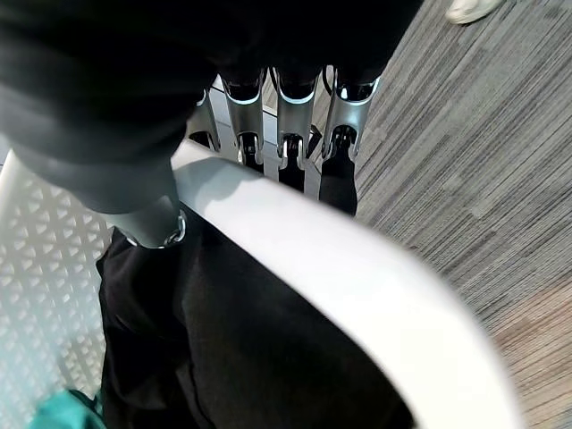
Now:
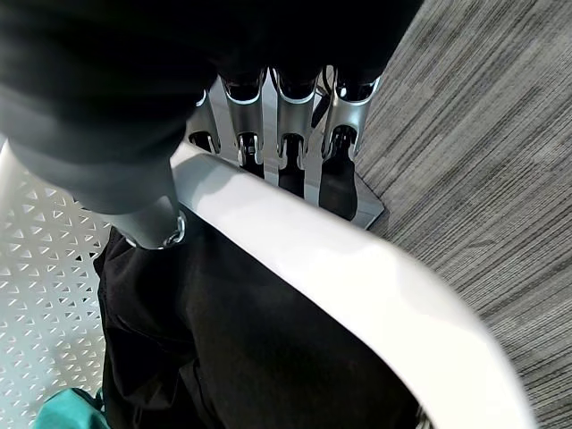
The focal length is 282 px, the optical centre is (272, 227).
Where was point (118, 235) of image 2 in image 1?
on the gripper
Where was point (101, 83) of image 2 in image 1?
on the gripper
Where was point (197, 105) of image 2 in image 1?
on the gripper
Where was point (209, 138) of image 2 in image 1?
on the gripper
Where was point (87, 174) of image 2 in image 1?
on the gripper
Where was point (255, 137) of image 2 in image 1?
on the gripper
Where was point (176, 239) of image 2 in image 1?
on the gripper
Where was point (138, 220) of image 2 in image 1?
on the gripper
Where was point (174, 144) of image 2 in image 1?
on the gripper
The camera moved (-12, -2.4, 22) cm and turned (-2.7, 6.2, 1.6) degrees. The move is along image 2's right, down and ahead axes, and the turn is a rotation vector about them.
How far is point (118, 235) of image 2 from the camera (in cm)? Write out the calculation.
In image 1: it moves with the camera, so can't triangulate
Depth ~ 16.5 cm
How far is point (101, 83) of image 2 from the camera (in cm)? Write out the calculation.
In image 1: it moves with the camera, so can't triangulate
Depth ~ 4.7 cm
